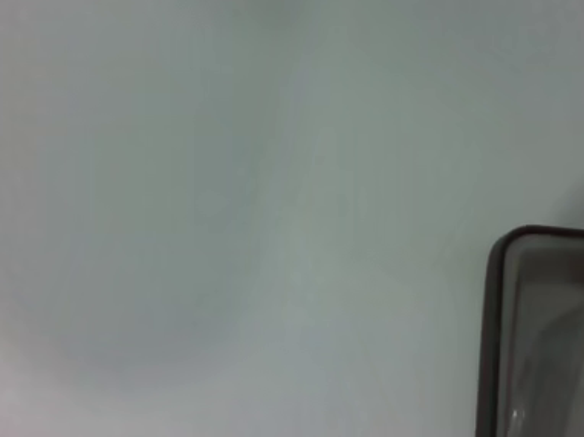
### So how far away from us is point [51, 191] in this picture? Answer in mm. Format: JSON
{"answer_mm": 239}

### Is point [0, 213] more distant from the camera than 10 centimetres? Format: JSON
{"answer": true}

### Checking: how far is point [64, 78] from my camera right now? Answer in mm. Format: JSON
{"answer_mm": 243}

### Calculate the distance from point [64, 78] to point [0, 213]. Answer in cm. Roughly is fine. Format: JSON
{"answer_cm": 4}

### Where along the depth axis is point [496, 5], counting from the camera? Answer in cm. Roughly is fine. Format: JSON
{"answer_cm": 25}

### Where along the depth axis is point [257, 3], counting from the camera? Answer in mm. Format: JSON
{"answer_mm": 246}

